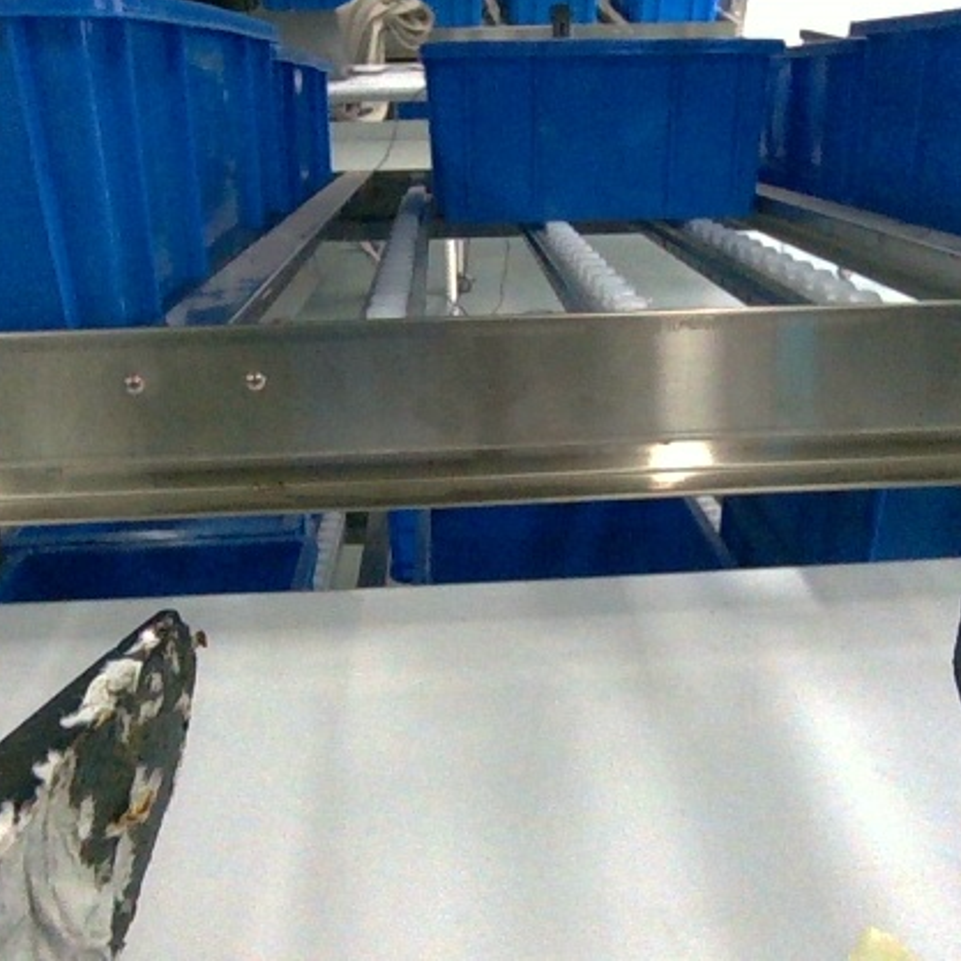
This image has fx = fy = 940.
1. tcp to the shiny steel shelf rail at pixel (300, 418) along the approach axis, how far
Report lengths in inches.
13 inches
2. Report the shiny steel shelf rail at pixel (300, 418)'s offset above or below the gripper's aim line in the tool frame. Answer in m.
down by 0.15 metres
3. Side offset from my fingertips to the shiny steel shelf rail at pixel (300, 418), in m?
left by 0.10 metres
